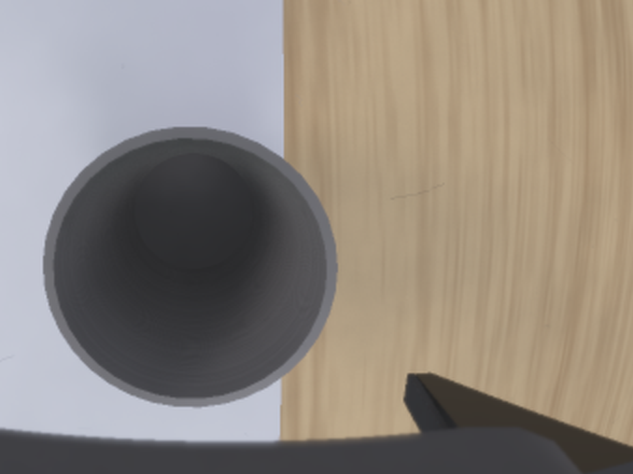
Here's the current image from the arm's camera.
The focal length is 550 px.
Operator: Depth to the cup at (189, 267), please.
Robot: 23 cm.
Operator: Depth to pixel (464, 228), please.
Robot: 26 cm.
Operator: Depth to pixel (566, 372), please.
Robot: 30 cm.
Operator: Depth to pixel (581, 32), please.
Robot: 25 cm.
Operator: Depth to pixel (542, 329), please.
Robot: 29 cm.
